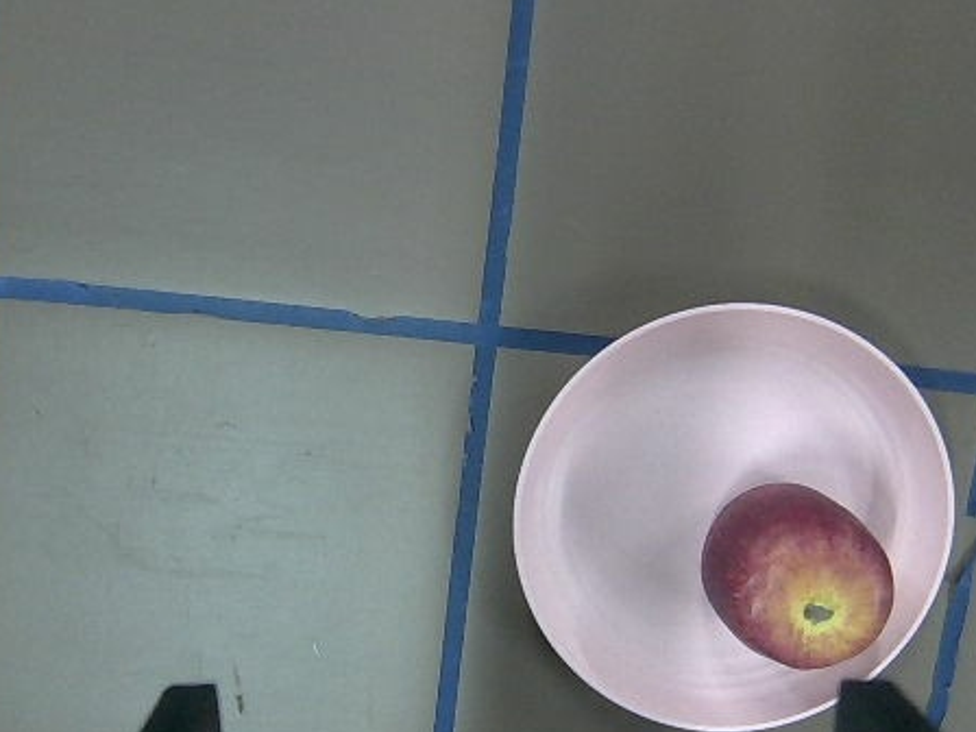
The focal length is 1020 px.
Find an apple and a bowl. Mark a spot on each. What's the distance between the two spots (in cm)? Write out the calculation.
Apple: at (794, 569), depth ≈ 41.4 cm
Bowl: at (711, 401), depth ≈ 47.0 cm
Gap in the image plane ≈ 7.4 cm
Depth gap = 47.0 − 41.4 = 5.6 cm
Distance = √(gap in the image plane² + depth gap²) = √(7.4² + 5.6²) = 9.3 cm
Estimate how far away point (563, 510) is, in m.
0.478
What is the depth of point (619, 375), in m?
0.459
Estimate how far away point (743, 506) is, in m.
0.448
